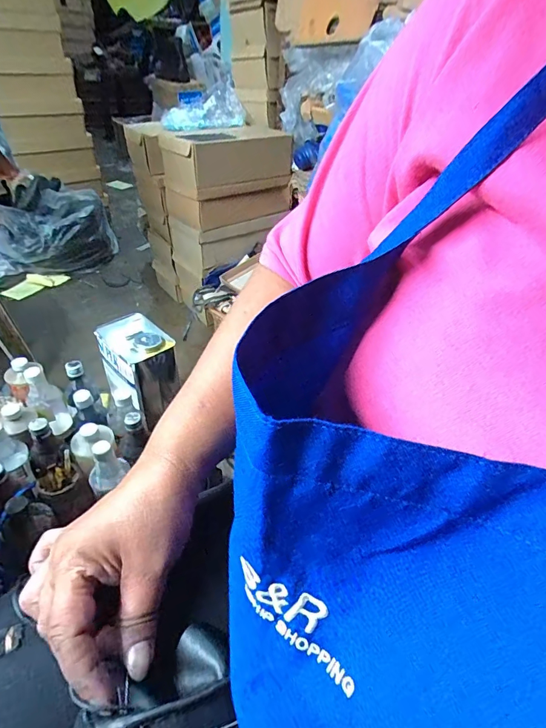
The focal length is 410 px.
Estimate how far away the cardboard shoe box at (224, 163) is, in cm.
110.2
